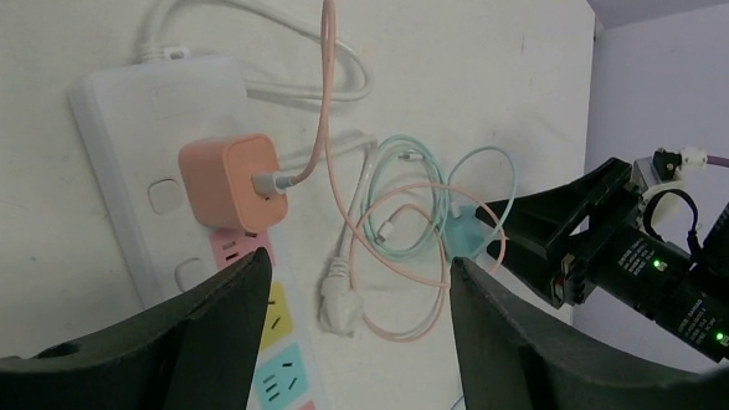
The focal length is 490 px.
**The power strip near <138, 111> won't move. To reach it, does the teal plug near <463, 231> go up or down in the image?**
up

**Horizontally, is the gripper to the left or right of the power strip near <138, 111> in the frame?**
right

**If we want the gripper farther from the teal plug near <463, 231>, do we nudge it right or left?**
left

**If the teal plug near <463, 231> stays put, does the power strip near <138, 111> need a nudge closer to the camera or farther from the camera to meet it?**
farther

